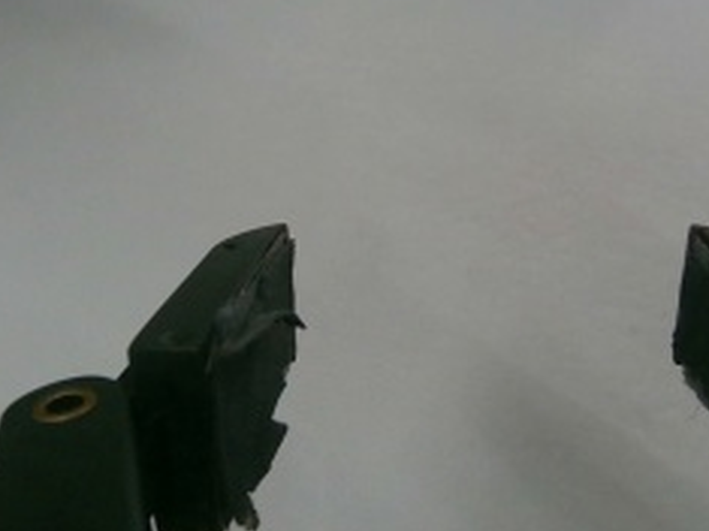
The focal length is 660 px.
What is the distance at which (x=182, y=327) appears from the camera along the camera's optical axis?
74mm

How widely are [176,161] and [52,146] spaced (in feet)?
0.14

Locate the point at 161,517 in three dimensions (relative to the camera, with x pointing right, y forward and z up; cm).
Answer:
(-2.0, 7.5, -2.7)

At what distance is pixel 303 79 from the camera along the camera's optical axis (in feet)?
0.69

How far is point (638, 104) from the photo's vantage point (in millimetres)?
186

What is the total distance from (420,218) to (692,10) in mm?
119

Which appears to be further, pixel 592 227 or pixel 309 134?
pixel 309 134

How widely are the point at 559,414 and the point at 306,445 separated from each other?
59 mm

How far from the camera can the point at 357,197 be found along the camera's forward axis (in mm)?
186

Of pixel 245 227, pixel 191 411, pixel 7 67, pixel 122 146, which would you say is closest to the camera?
pixel 191 411

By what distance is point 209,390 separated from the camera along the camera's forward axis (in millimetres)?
71

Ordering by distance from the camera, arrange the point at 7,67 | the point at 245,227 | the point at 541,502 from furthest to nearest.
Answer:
1. the point at 7,67
2. the point at 245,227
3. the point at 541,502

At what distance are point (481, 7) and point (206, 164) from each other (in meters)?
0.10

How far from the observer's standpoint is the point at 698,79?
0.612 ft

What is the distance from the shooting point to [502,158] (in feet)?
0.61

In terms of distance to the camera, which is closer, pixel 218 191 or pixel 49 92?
pixel 218 191

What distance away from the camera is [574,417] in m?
0.15

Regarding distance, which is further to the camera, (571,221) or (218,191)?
(218,191)

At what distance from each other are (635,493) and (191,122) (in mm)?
163

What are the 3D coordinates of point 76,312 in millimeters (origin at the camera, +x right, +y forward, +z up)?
(-73, 183, -12)

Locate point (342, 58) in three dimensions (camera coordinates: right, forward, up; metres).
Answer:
(-0.004, 0.213, 0.068)

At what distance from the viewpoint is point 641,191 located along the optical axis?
0.17m

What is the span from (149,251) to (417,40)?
10.7 cm
